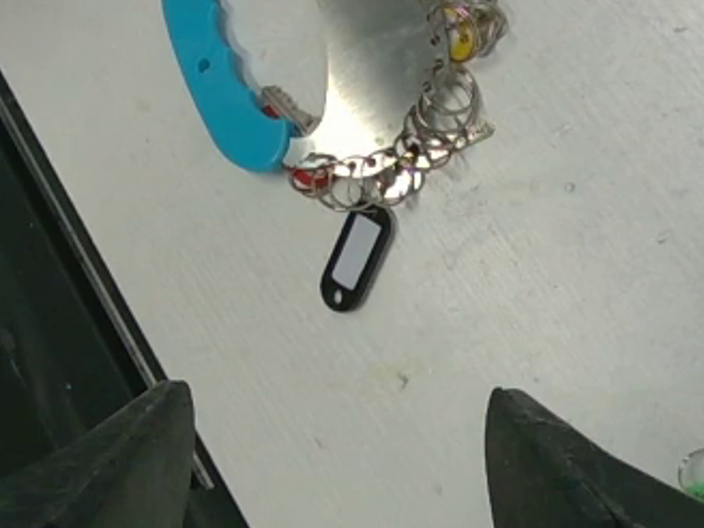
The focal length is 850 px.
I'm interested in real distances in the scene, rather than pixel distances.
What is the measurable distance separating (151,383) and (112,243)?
2.85 inches

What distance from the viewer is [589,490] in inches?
3.71

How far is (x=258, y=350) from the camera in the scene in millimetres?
381

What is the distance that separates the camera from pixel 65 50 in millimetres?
441

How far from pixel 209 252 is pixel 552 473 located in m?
0.308

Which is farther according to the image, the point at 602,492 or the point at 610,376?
the point at 610,376

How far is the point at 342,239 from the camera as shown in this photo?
14.00 inches

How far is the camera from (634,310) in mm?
299

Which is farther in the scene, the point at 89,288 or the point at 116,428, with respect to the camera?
the point at 89,288

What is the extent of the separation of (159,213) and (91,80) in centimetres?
8.2

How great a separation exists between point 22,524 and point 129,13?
375mm

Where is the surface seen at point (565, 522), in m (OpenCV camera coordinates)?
(0.024, 0.030, 0.095)

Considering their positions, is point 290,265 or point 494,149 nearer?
point 494,149

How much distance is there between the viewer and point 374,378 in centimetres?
35.1

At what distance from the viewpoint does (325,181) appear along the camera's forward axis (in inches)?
14.07

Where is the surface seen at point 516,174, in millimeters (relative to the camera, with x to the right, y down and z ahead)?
(62, -33, 321)

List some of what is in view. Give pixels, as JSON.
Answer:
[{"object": "white window", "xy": [359, 256]}]

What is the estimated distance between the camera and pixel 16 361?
460mm
